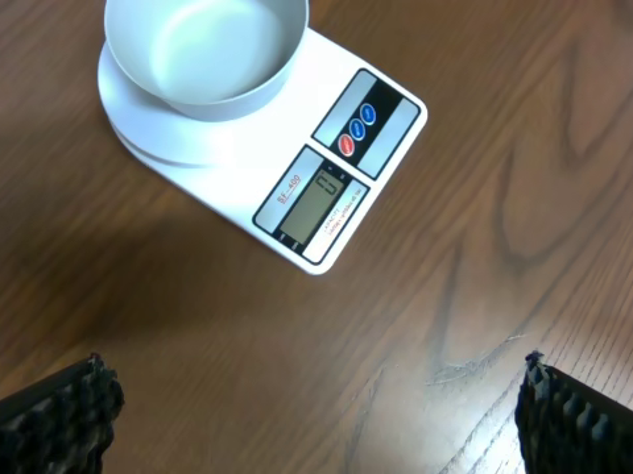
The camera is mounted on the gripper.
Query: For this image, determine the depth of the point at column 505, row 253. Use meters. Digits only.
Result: 0.307
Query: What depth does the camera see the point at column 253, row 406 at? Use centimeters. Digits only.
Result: 28.3
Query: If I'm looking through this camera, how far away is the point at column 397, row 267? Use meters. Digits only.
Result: 0.304
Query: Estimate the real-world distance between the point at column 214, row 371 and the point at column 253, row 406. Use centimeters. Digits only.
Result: 3.5
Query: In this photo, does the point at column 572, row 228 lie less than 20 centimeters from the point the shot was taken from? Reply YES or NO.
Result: NO.
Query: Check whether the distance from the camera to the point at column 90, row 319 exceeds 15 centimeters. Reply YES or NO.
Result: YES.
